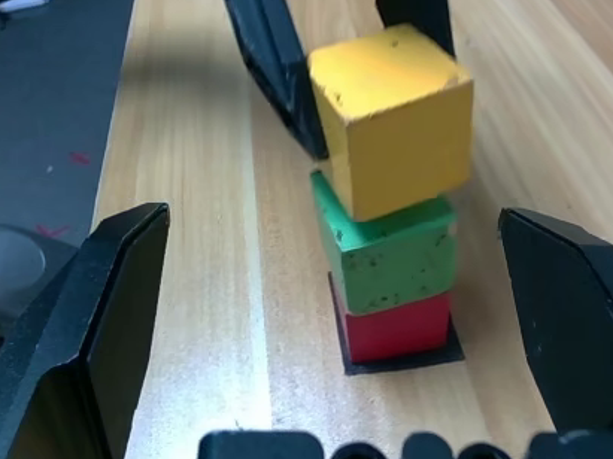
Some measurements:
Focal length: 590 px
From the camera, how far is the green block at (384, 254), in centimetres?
19.7cm.
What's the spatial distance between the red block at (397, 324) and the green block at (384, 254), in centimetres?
4.5cm.
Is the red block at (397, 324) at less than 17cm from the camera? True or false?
False.
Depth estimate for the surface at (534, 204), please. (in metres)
0.291m.
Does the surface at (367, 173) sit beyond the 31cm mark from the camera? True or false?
False.
